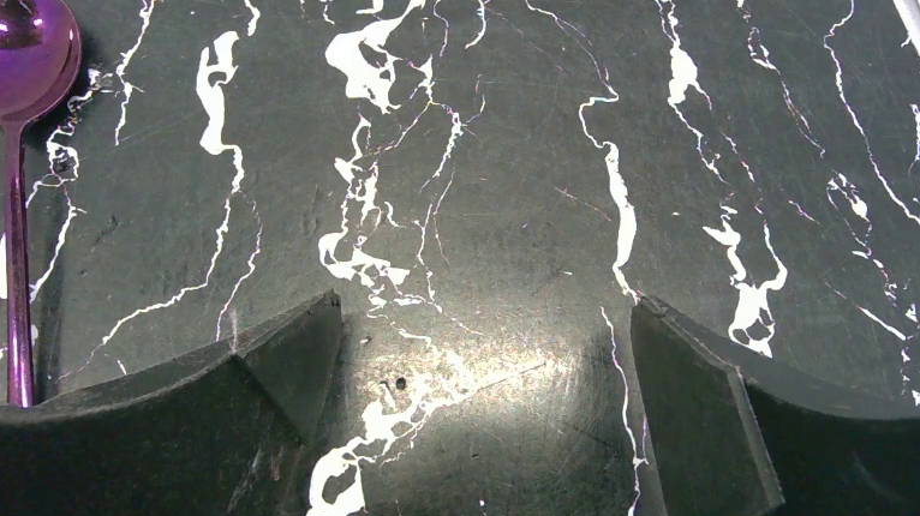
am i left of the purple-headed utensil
no
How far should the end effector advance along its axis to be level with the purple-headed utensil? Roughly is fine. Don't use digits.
eight centimetres
